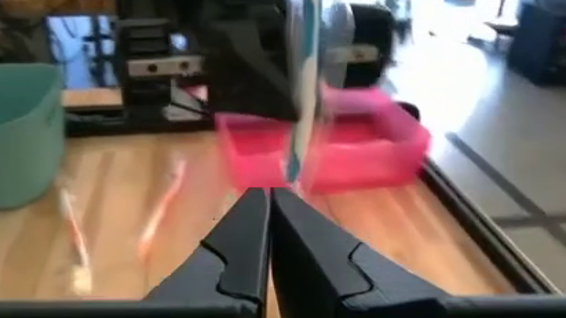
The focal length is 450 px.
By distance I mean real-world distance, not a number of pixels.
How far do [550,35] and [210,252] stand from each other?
356.8cm

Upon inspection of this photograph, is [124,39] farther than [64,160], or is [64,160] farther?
[64,160]

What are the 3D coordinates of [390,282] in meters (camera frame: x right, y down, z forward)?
(0.015, 0.017, 0.066)

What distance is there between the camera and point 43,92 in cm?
57.0

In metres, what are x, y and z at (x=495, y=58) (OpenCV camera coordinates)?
(1.676, -0.806, 3.708)

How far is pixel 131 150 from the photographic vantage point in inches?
24.40

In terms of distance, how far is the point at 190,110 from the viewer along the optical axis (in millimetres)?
695

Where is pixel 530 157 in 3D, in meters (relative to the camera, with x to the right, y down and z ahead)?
(1.230, -0.011, 2.372)

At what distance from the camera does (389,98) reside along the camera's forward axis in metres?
0.664

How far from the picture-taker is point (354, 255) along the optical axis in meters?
0.073

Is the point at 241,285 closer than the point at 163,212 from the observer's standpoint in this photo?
Yes

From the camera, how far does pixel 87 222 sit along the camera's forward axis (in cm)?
48.4

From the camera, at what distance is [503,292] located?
17.69 inches

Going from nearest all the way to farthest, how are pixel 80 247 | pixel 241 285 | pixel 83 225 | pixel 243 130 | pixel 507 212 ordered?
1. pixel 241 285
2. pixel 80 247
3. pixel 83 225
4. pixel 243 130
5. pixel 507 212

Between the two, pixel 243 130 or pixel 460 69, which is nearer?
pixel 243 130

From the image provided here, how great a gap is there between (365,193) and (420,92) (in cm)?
258.8

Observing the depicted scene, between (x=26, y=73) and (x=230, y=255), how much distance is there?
601 mm

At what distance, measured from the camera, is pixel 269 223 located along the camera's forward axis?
3.40 inches

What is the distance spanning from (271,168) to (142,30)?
0.290m

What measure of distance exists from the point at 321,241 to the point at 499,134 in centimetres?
274.2

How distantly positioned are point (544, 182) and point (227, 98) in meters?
2.273

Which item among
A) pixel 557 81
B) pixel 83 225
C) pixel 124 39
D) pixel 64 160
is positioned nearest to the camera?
pixel 124 39

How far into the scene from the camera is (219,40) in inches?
9.99
